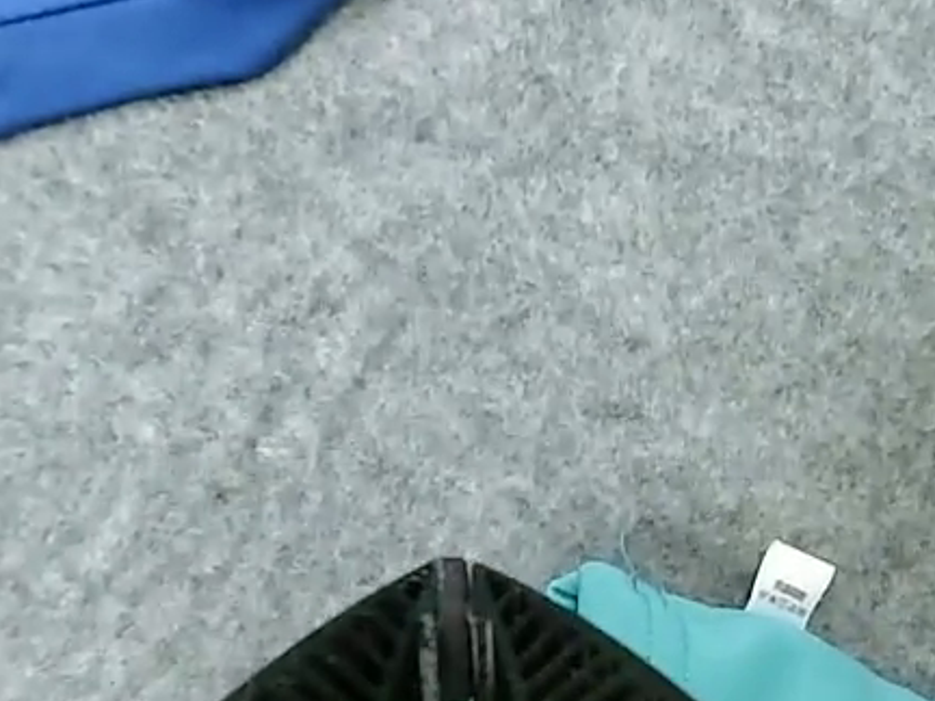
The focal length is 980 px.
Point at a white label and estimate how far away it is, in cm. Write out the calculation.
Pixel: (788, 580)
Edges: (756, 572), (819, 600)
Size in pixels = sqrt((819 - 756)**2 + (600 - 572)**2) = 69 px
Real size ~ 1.3 cm
Distance from the camera = focal length * real size / size in pixels = 980 * 1.3 / 69 = 18.5 cm
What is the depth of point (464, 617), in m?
0.123
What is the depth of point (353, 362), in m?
0.176
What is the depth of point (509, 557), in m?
0.179
